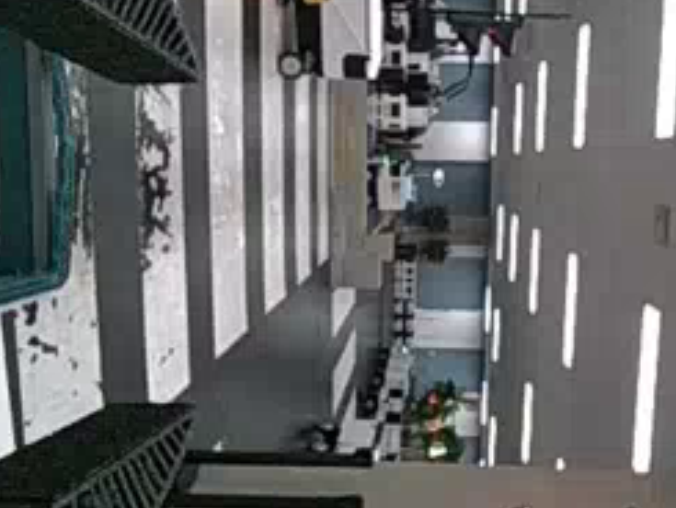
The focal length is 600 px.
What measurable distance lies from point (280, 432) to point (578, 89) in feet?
14.805

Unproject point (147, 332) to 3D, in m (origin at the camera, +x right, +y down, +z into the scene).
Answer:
(-0.755, 0.316, 2.540)

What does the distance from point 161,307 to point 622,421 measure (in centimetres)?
368.4

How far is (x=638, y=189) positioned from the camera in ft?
13.925

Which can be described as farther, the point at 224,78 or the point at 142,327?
the point at 224,78

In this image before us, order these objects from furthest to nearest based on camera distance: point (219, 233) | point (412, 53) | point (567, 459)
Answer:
point (412, 53), point (567, 459), point (219, 233)

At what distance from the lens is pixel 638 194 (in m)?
4.243

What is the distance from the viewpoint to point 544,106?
7.891 m

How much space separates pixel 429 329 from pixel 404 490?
1142.0 cm

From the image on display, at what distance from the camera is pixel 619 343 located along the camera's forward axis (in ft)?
15.128

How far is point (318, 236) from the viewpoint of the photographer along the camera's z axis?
19.618 ft

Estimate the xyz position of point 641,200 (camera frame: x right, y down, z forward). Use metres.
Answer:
(2.260, -0.402, 4.195)

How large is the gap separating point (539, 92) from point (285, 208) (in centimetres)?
518.7

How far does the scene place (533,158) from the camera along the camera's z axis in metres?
8.640

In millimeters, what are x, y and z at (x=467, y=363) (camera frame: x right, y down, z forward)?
(3062, 2556, 13820)

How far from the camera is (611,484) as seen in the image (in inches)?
110.46

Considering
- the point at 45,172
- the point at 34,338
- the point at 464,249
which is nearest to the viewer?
the point at 45,172

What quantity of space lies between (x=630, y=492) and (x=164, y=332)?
2280mm

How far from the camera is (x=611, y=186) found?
491.7cm

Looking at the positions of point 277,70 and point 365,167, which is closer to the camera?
point 277,70

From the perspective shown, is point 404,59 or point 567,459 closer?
point 567,459

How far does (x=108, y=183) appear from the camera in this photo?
7.270ft

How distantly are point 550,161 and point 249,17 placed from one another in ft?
16.510
